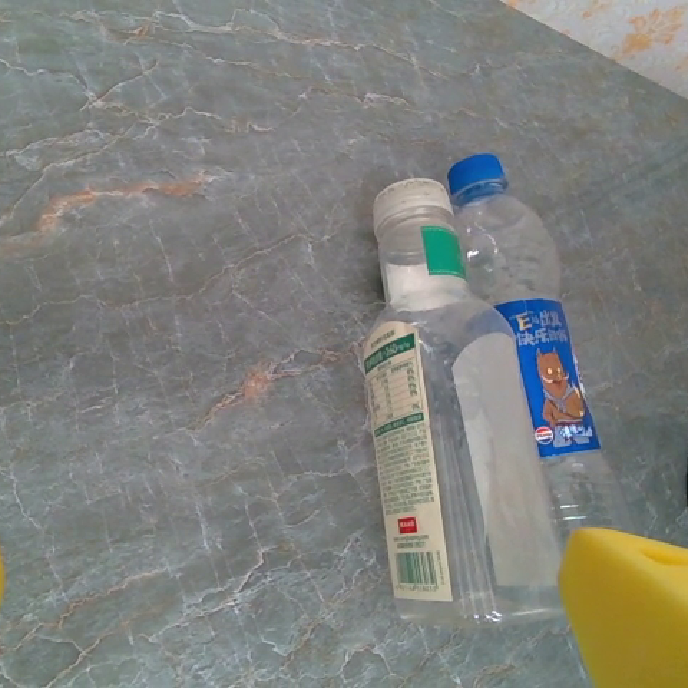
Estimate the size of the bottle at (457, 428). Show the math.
Physical span ≈ 20.0 cm
Endpoints: (425, 179), (483, 624)
Span in pixels = √((483 - 425)² + (624 - 179)²) = 449 px
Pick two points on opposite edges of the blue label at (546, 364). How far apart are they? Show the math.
Physical span ≈ 7.6 cm
Endpoints: (527, 299), (572, 452)
Span in pixels = √((572 - 527)² + (452 - 299)²) = 159 px
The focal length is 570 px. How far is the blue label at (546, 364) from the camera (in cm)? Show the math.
Depth = focal length × physical span / span in pixels = 570 × 7.6 / 159 = 27.2 cm
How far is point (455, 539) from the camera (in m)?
0.210
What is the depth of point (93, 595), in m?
0.202
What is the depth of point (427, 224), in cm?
27.4
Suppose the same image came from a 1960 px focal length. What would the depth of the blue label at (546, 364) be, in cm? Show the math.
Depth = focal length × physical span / span in pixels = 1960 × 7.6 / 159 = 93.7 cm
